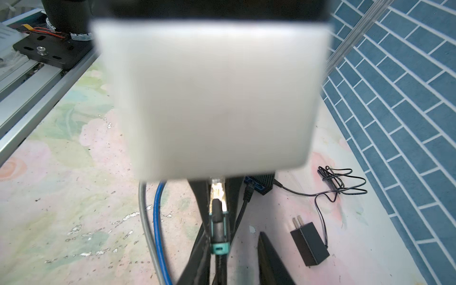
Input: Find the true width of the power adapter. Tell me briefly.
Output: I'd estimate 4.0 cm.
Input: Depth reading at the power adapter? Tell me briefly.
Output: About 24.3 cm from the camera.
